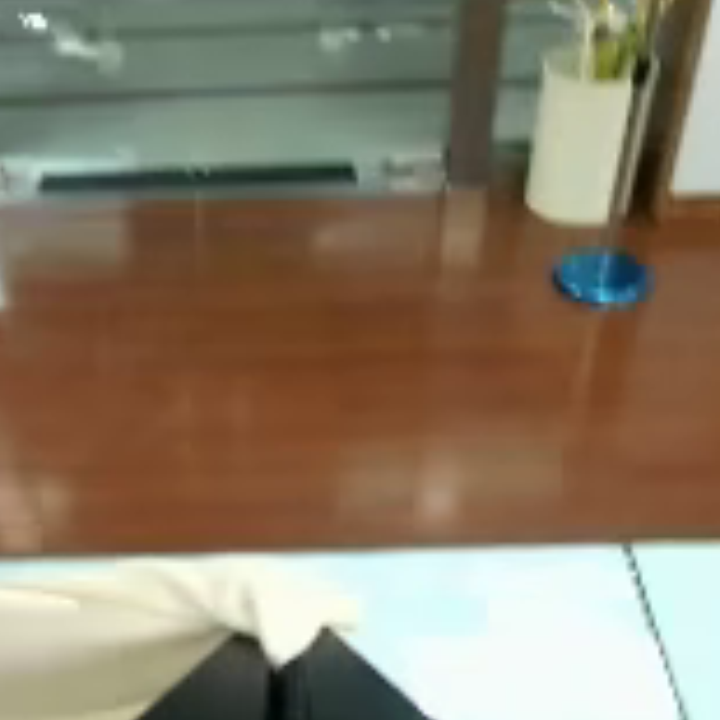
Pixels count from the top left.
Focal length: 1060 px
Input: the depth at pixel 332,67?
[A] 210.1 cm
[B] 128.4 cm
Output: B
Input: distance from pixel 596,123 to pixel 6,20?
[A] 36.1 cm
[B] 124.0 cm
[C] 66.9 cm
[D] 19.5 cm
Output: C
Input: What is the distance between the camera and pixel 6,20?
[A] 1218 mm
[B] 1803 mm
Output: A
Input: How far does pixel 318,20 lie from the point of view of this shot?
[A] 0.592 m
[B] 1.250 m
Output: B
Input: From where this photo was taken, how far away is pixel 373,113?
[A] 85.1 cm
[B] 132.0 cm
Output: B
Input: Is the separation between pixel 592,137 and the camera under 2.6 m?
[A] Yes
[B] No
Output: A
